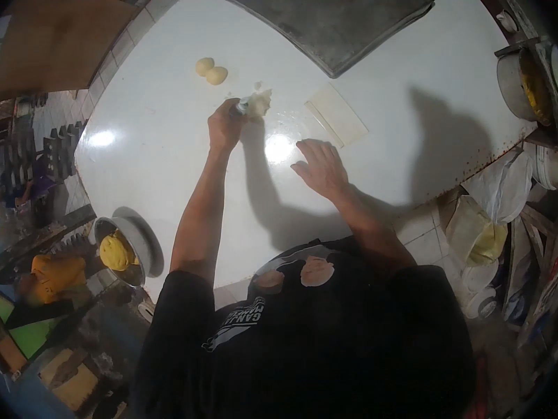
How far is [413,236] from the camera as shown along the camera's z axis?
4.152ft

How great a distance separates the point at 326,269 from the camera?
0.336 m

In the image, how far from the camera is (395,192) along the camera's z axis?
0.504 metres

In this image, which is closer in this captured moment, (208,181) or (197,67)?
(208,181)

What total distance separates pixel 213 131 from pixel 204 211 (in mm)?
179

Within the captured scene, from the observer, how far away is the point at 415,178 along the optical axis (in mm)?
480

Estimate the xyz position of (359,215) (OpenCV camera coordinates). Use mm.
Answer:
(179, 13, 453)

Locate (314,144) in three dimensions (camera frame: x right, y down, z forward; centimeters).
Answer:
(8.5, -15.4, 48.9)

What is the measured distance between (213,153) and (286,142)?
207 mm

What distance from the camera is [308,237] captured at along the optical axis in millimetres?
626

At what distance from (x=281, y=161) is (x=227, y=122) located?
0.189m

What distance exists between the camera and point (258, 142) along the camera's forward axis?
55.2 cm

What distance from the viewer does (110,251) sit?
2.119ft

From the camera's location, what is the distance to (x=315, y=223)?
612 millimetres

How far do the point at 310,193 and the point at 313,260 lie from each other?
252 millimetres

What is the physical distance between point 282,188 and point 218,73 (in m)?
0.375

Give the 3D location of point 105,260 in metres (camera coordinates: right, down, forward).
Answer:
(-0.708, 0.215, 0.643)

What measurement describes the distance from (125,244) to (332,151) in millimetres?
811

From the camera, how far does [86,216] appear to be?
194.0 centimetres
